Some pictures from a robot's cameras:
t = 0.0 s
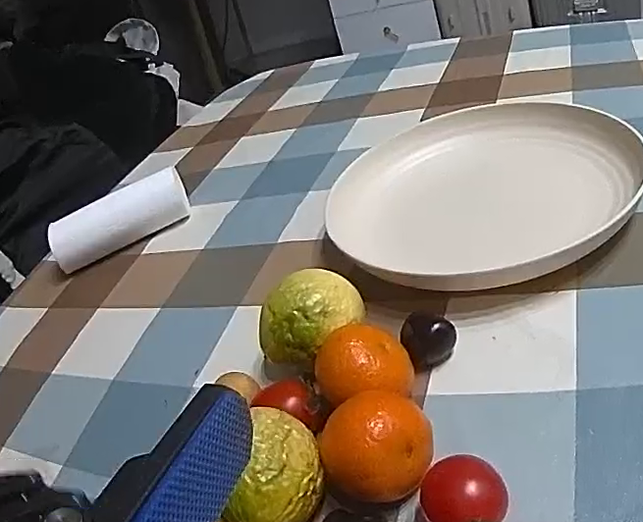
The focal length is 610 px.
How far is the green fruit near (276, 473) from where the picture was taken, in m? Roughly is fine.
0.21 m
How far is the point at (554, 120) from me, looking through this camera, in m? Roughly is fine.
0.39 m
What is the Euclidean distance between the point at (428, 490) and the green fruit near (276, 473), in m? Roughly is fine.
0.05 m
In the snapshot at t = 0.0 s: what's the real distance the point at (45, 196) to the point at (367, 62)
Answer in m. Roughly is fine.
0.47 m
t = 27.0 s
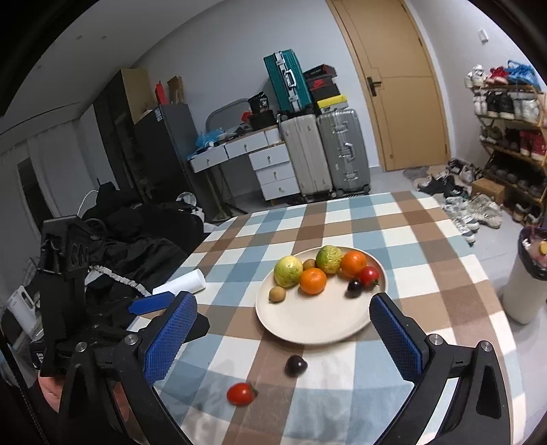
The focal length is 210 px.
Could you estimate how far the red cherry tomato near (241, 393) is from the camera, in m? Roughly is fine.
0.18 m
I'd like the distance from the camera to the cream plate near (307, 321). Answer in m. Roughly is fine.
0.28 m
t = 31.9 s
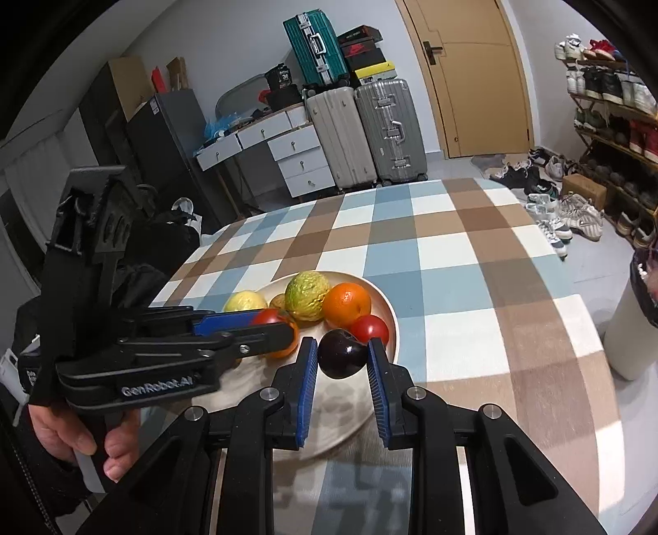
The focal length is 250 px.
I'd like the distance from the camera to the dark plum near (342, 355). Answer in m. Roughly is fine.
0.12 m
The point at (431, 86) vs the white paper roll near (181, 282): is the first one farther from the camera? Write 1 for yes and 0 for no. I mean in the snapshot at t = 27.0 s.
1
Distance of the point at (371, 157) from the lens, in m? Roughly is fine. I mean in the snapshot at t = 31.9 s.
1.52 m
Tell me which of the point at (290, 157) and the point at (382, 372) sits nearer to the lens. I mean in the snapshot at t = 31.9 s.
the point at (382, 372)
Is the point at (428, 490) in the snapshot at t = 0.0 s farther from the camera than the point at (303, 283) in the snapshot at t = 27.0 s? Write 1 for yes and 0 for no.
0
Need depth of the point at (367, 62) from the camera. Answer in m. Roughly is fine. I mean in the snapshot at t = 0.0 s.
0.70 m
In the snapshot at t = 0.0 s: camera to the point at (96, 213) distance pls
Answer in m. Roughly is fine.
0.48 m
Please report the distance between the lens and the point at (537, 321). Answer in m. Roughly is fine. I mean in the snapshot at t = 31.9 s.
0.17 m
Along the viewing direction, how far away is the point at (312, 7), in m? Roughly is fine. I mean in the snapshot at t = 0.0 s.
2.36 m
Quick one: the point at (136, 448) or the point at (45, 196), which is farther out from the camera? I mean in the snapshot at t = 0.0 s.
the point at (45, 196)
